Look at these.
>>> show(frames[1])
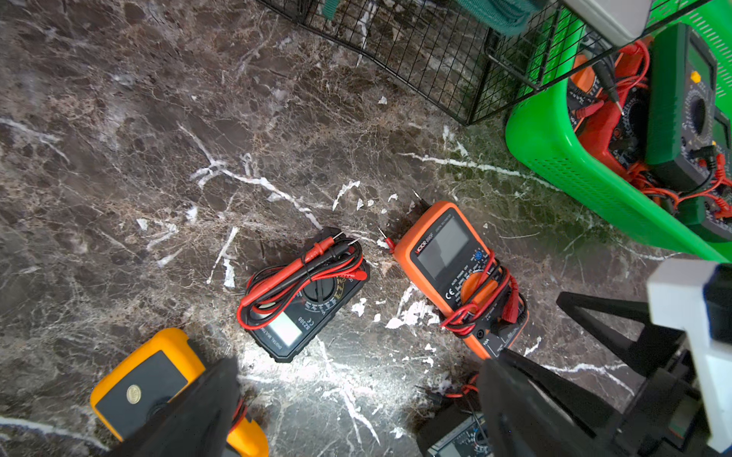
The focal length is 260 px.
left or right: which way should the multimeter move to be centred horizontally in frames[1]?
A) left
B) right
B
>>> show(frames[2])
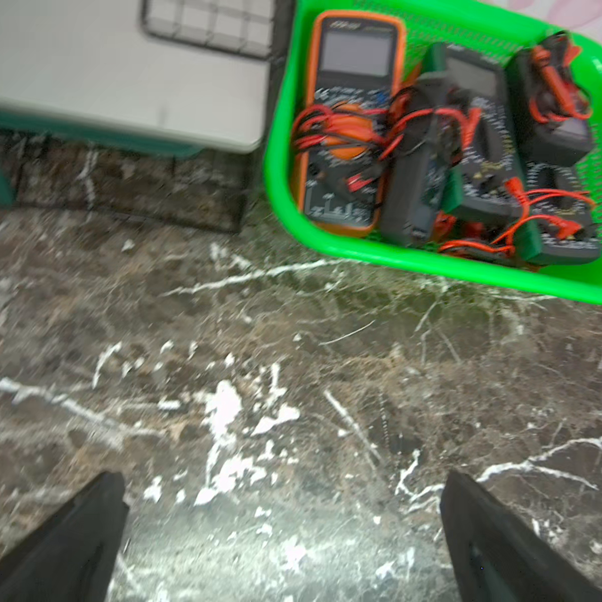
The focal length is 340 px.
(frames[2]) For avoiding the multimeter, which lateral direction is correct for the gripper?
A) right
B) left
B
